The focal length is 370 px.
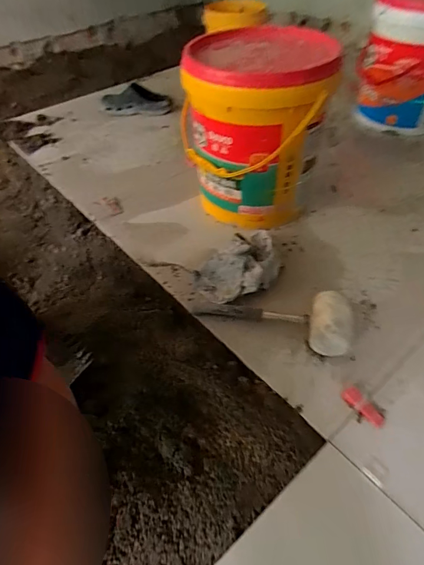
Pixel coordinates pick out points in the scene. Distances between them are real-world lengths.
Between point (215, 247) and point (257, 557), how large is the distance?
0.54 metres

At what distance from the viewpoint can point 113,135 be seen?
1.20m

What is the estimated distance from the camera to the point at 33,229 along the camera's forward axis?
103.3 centimetres

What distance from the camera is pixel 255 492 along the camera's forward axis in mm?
506

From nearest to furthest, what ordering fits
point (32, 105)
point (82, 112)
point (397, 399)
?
point (397, 399) < point (82, 112) < point (32, 105)

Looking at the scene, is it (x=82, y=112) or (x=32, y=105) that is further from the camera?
(x=32, y=105)

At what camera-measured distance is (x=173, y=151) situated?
1127 mm

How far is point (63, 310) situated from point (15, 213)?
0.47 m

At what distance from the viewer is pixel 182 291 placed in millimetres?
779

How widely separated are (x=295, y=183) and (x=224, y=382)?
1.505 feet

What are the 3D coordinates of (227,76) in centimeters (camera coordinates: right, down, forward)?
(2.7, -36.1, 64.8)

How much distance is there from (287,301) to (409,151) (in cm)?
78.6

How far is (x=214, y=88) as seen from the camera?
662 mm

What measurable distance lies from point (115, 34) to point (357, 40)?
45.58 inches

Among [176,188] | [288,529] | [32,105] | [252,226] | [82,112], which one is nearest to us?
[288,529]

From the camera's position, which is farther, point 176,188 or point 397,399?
point 176,188

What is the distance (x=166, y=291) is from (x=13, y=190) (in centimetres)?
70.2

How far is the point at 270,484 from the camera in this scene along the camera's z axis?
51.2 cm

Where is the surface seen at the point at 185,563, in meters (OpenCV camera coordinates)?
(-0.033, 0.346, 0.456)

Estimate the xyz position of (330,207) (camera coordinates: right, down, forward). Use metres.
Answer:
(0.293, -0.186, 0.916)

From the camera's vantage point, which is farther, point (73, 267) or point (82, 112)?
point (82, 112)

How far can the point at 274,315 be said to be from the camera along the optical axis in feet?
2.24

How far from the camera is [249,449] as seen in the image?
54.8 centimetres
